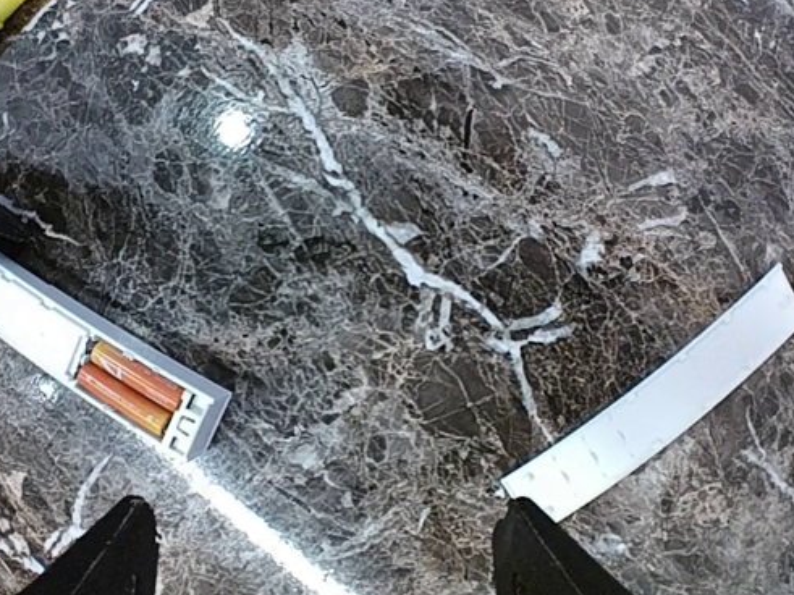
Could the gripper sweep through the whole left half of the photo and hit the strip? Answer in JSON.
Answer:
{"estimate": "no"}
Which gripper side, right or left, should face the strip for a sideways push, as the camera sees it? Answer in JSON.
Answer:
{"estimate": "right"}
